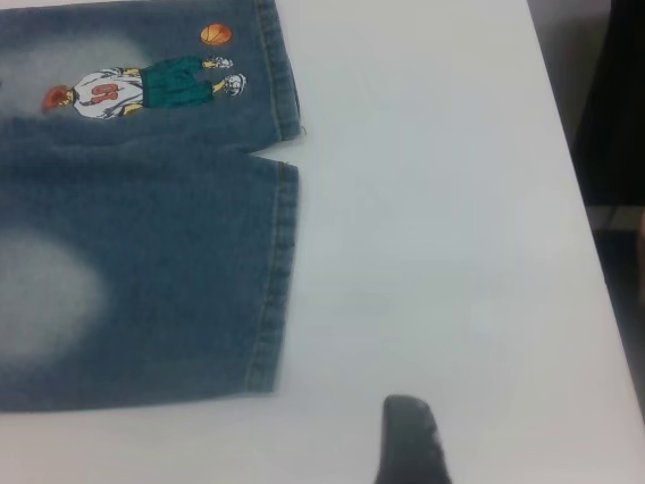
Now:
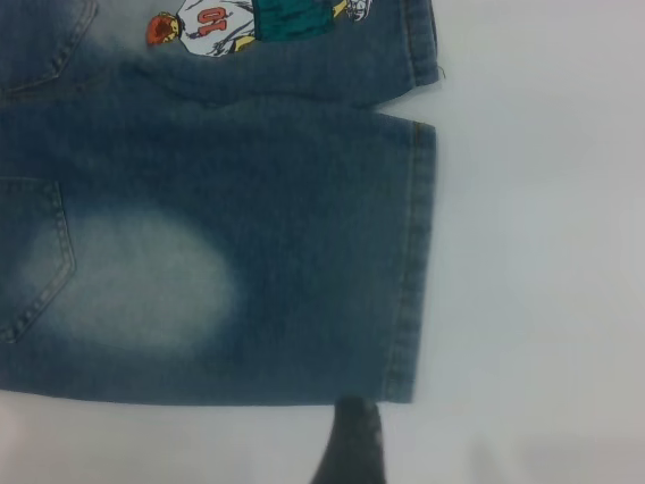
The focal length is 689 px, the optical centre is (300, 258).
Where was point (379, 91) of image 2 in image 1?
[250, 143]
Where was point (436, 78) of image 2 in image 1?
[298, 132]
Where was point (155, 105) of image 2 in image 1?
[43, 151]
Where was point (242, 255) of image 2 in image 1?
[115, 271]
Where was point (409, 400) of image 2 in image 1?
[271, 388]
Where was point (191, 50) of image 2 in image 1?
[83, 113]
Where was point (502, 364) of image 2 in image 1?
[359, 353]
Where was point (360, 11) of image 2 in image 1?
[236, 89]
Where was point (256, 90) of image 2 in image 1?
[140, 142]
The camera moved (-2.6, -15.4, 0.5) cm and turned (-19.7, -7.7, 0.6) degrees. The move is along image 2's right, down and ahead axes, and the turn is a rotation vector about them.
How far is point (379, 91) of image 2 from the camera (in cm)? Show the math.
Same point in image 1: (250, 143)
Lens distortion: small
Without the rotation = (250, 143) rotated by (19.7, 7.7, -0.6) degrees = (341, -127)
Parallax in y = -127 - 91 = -218 px
Pixels from centre = -127 - 258 = -385 px
Depth = (focal length * move down - pixels from centre * move ahead) / parallax = (689 * (-15.4) - (-385) * 0.5) / (-218) = (-10610.6 - (-192.5)) / (-218) = -10418.1 / (-218) = 47.8 cm
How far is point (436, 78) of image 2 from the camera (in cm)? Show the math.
Same point in image 1: (298, 132)
Lens distortion: small
Without the rotation = (298, 132) rotated by (19.7, 7.7, -0.6) degrees = (395, -144)
Parallax in y = -144 - 78 = -222 px
Pixels from centre = -144 - 258 = -402 px
Depth = (focal length * move down - pixels from centre * move ahead) / parallax = (689 * (-15.4) - (-402) * 0.5) / (-222) = (-10610.6 - (-201)) / (-222) = -10409.6 / (-222) = 46.9 cm
